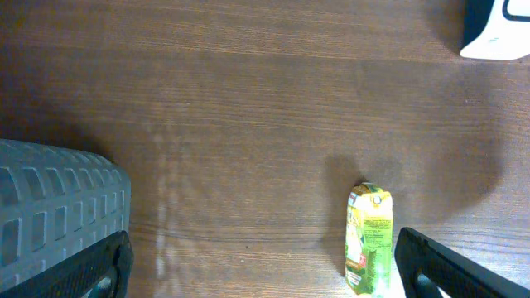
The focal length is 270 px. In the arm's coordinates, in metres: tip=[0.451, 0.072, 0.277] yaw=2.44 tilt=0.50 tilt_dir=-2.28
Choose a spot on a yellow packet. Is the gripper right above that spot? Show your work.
Yellow packet: at (368, 226)
Spot straight below the gripper: (264, 182)
Offset right in the image ≈ 0.126 m
Offset up in the image ≈ -0.048 m
Image right, in the arm's axes = (cos(yaw), sin(yaw)) = (cos(2.44), sin(2.44)) = (-0.764, 0.645)
Image up, in the arm's axes = (-sin(yaw), cos(yaw)) = (-0.645, -0.764)
Move = offset right × image right + offset up × image up = 0.126 × (-0.764, 0.645) + (-0.048) × (-0.645, -0.764) = (-0.065, 0.118) m
New position = tip + move = (0.451, 0.072) + (-0.065, 0.118) = (0.386, 0.190) m
Distance to move = √((-0.065)² + 0.118²) = 0.135 m
Lined up (within 0.02 m)? 0.135 ≥ 0.02, so no
